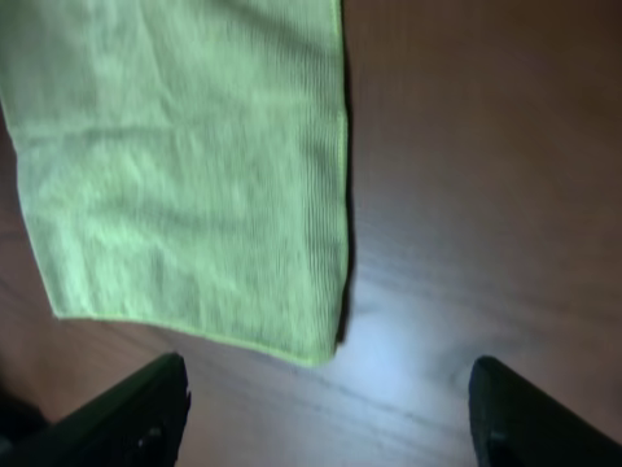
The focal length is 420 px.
How far must the end effector travel sideways and vertically to aim directly at the cloth near (171, 96) in cm? A rough figure will do. Write numbers in words.
left by ten centimetres / up by four centimetres
How far forward until the jaws are level with the cloth near (171, 96) in cm? A rough figure will do. Write numbers in words.
twenty-one centimetres
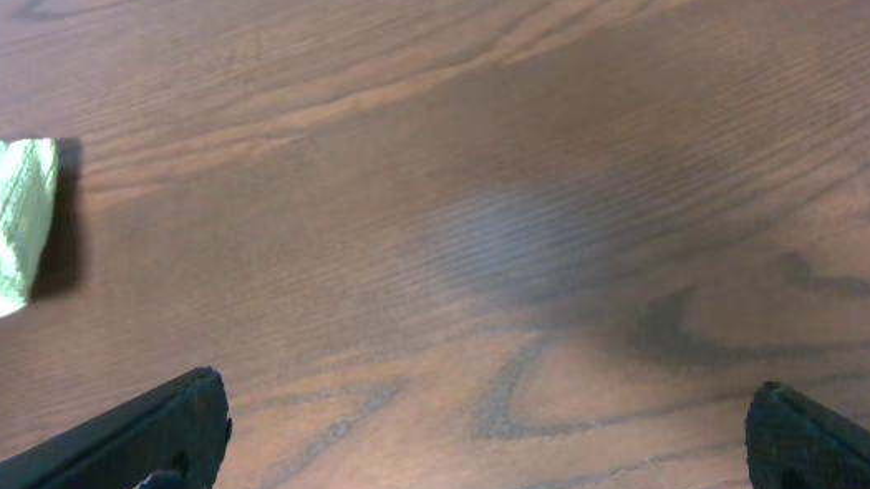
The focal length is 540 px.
How far forward until the jaws are level with the cloth near (9, 171) in cm? A rough figure will do. Write numbers in words.
twenty-six centimetres
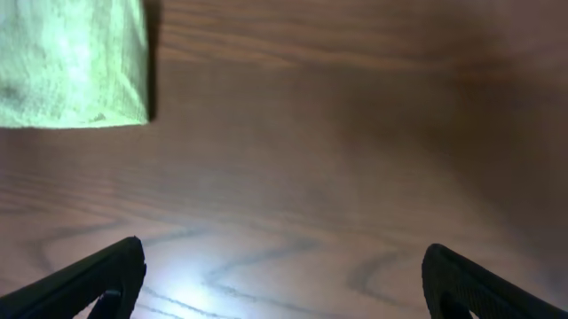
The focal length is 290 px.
How far forward until the jaws are level with the cloth near (74, 41) in cm? A rough figure will do. Write numbers in words.
twenty-four centimetres
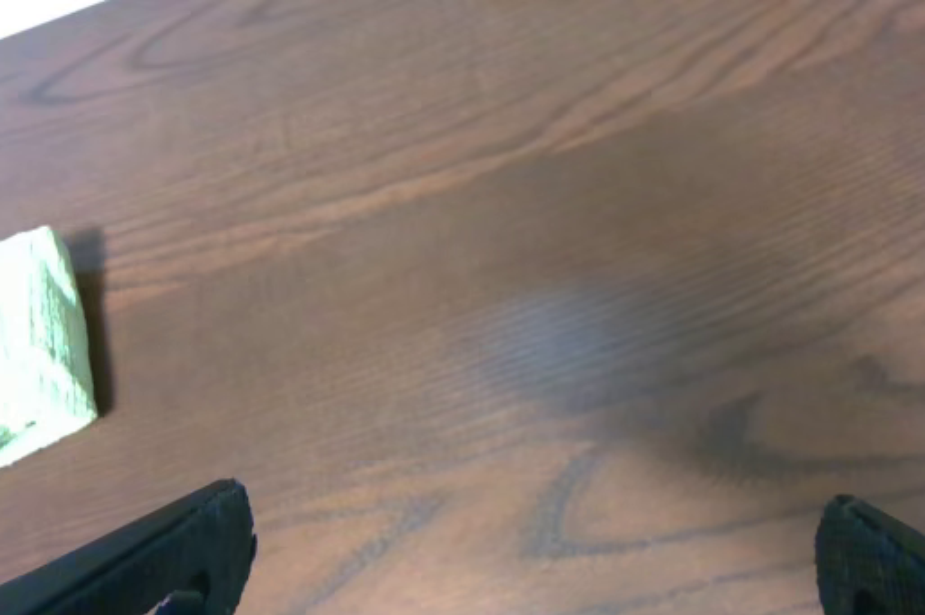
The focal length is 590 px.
How far forward until the jaws are level with the cloth near (26, 378) in cm? A rough figure will do. Write numbers in words.
twenty centimetres
